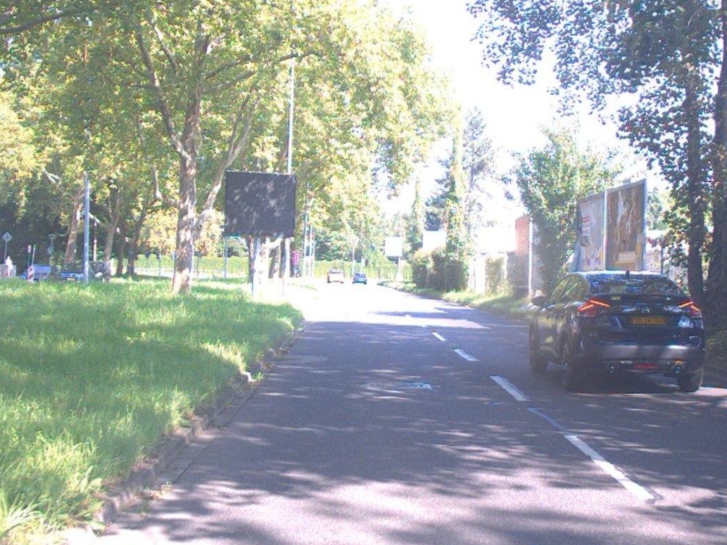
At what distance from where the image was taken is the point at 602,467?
8.67m

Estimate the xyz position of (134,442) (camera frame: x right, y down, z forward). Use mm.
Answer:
(-1587, 1127, 7957)

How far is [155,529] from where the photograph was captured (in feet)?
21.6

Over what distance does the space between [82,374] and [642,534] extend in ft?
22.1

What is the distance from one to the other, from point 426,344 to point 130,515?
1658 centimetres

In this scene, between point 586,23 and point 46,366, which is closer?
point 46,366

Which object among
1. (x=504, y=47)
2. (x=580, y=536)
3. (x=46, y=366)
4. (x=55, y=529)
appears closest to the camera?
(x=55, y=529)

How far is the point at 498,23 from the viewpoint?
74.0ft

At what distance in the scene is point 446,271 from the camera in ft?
220

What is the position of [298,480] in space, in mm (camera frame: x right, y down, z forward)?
(-458, 1411, 8093)

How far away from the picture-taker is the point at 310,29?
3220 cm

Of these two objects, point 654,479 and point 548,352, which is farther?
point 548,352

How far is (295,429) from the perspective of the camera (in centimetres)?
1069

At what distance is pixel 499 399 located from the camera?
524 inches

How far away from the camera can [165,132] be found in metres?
38.4

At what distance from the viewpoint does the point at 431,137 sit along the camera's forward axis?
6259 cm

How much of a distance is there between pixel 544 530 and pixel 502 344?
57.0 feet

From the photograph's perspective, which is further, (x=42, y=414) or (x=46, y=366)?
(x=46, y=366)

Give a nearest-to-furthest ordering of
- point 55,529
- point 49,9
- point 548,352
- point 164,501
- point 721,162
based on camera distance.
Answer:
point 55,529, point 164,501, point 548,352, point 721,162, point 49,9

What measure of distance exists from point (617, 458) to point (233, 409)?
183 inches

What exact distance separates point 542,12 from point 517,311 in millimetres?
17161

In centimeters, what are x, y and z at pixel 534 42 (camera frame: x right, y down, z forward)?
(350, -448, 2309)

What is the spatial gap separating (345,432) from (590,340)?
4419mm
